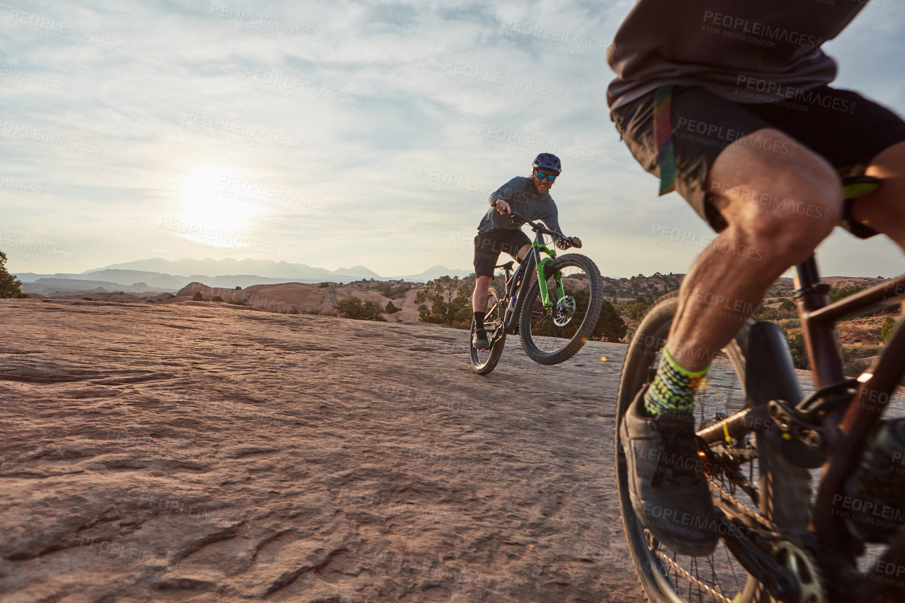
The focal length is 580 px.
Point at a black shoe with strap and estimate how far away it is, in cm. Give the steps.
Location: (670, 478)
Edge pixels: (639, 393), (697, 556)
Apparent size = sqrt((697 - 639)^2 + (556 - 393)^2) = 173 px
Actual size: about 28.9 cm
Depth = focal length * actual size / apparent size = 580 * 28.9 / 173 = 96.9 cm
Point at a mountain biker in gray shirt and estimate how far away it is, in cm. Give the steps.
Location: (509, 229)
Edge pixels: (475, 347), (549, 153)
Apparent size = sqrt((549 - 475)^2 + (347 - 153)^2) = 208 px
Actual size: about 134.0 cm
Depth = focal length * actual size / apparent size = 580 * 134.0 / 208 = 373.7 cm
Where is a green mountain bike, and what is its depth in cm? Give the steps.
Location: (543, 305)
Edge pixels: (485, 374), (583, 256)
Apparent size = sqrt((583 - 485)^2 + (374 - 256)^2) = 153 px
Actual size: about 90.3 cm
Depth = focal length * actual size / apparent size = 580 * 90.3 / 153 = 342.3 cm
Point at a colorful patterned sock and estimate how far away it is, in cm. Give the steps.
Location: (672, 386)
Edge pixels: (649, 412), (708, 365)
Apparent size = sqrt((708 - 649)^2 + (412 - 365)^2) = 75 px
Actual size: about 12.9 cm
Depth = focal length * actual size / apparent size = 580 * 12.9 / 75 = 99.8 cm
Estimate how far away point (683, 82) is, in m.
1.028
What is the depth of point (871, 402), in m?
0.784
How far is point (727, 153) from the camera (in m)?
0.896
